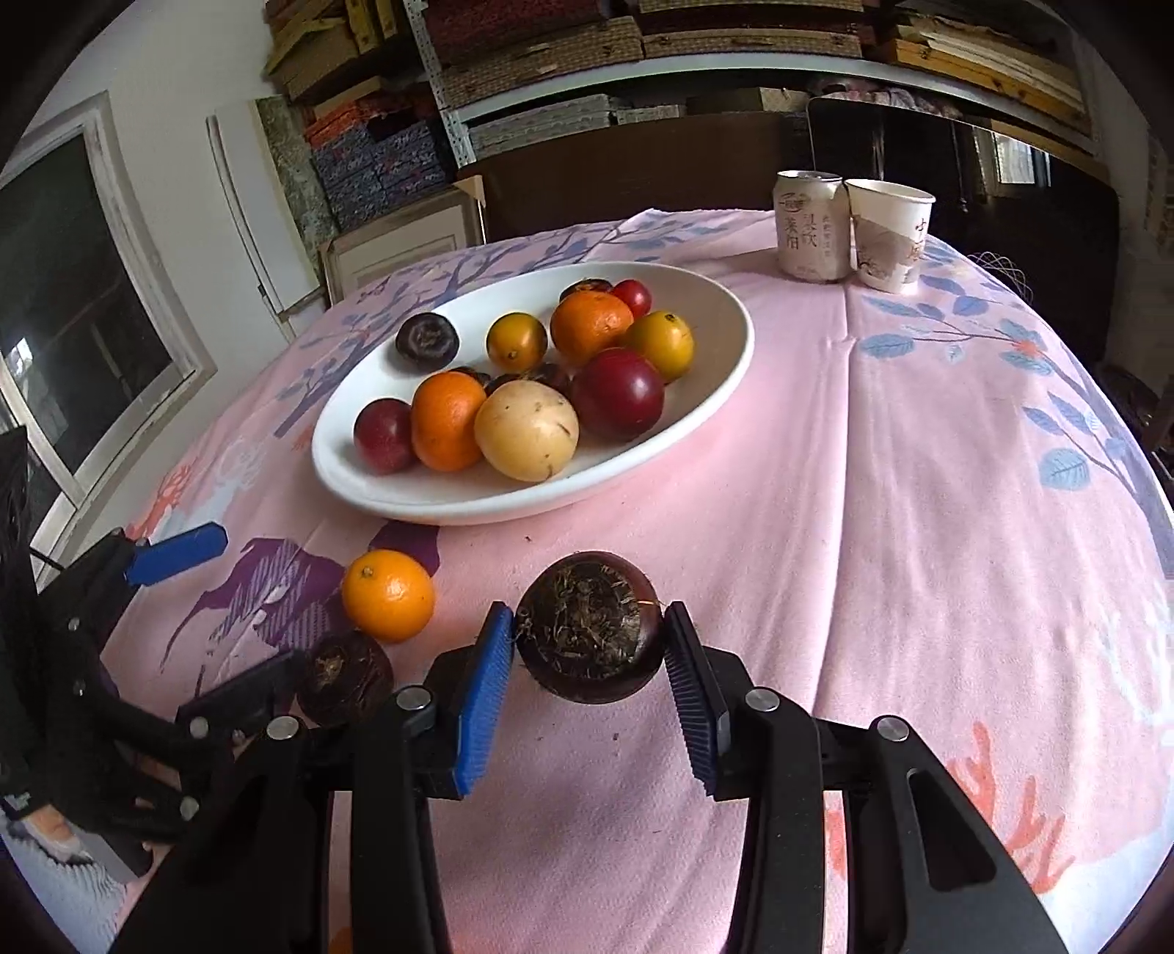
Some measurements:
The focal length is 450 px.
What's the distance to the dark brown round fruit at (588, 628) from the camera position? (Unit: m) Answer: About 0.103m
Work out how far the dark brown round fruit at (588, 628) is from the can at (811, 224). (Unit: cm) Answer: About 33.7cm
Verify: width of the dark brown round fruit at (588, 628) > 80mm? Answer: No
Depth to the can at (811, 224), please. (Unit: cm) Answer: About 26.8cm
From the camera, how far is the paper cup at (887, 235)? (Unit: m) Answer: About 0.234m
